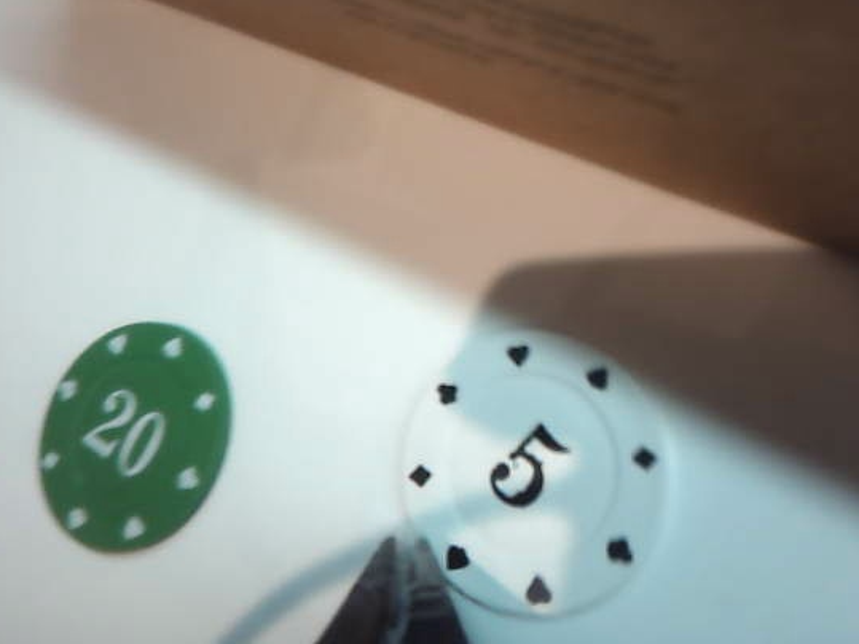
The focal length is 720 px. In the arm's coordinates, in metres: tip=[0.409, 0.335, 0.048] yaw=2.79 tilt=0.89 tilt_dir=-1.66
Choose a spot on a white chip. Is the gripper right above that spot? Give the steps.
White chip: at (533, 471)
Where the gripper would land: (437, 536)
Error right in the picture ≈ 0.015 m
Error up in the picture ≈ 0.010 m
Picture right, in the arm's axes = (cos(yaw), sin(yaw)) = (cos(2.79), sin(2.79)) = (-0.939, 0.344)
Picture up, in the arm's axes = (-sin(yaw), cos(yaw)) = (-0.344, -0.939)
Move = error right * picture right + error up * picture up = 0.015 * (-0.939, 0.344) + 0.010 * (-0.344, -0.939) = (-0.018, -0.004) m
Target = tip + move = (0.409, 0.335) + (-0.018, -0.004) = (0.391, 0.331) m
Length of the move = sqrt((-0.018)^2 + (-0.004)^2) = 0.018 m
Lined up (within 0.02 m)? 0.018 < 0.02, so yes
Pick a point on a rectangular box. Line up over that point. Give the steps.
Rectangular box: at (595, 24)
Where the gripper would land: (437, 536)
Error right in the picture ≈ 0.031 m
Error up in the picture ≈ 0.053 m
Picture right, in the arm's axes = (cos(yaw), sin(yaw)) = (cos(2.79), sin(2.79)) = (-0.939, 0.344)
Picture up, in the arm's axes = (-sin(yaw), cos(yaw)) = (-0.344, -0.939)
Move = error right * picture right + error up * picture up = 0.031 * (-0.939, 0.344) + 0.053 * (-0.344, -0.939) = (-0.047, -0.039) m
Target = tip + move = (0.409, 0.335) + (-0.047, -0.039) = (0.362, 0.296) m
Length of the move = sqrt((-0.047)^2 + (-0.039)^2) = 0.061 m
Lined up already (within 0.02 m)? 0.061 >= 0.02, so no
